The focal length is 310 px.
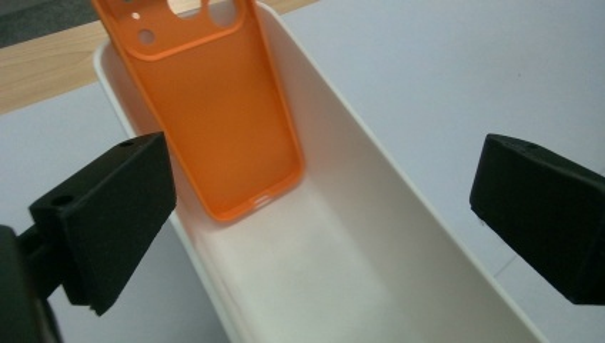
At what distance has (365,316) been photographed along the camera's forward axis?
0.20 m

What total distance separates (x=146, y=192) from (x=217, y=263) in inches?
5.18

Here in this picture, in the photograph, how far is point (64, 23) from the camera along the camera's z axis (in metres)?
1.16

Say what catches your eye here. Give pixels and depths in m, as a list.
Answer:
- orange phone case (207, 107): 0.179 m
- long white bin (371, 236): 0.195 m

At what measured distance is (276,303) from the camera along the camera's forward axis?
0.19 metres

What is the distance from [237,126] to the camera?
0.19 metres

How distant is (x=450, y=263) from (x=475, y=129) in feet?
0.61

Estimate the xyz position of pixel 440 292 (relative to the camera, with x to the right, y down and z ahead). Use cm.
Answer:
(6.9, 6.0, 15.4)

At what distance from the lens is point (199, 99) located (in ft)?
0.58

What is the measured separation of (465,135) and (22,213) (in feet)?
1.11

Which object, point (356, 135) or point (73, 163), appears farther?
point (73, 163)

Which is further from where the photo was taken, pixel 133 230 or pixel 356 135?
pixel 356 135

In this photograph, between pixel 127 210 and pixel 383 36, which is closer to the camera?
pixel 127 210

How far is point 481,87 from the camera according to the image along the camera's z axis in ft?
0.99

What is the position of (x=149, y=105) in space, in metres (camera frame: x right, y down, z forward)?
(-0.079, -0.035, 0.160)

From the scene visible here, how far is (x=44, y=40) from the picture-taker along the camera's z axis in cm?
29.1

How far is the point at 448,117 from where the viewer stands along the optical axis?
0.28 meters

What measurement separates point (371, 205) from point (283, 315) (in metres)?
0.09
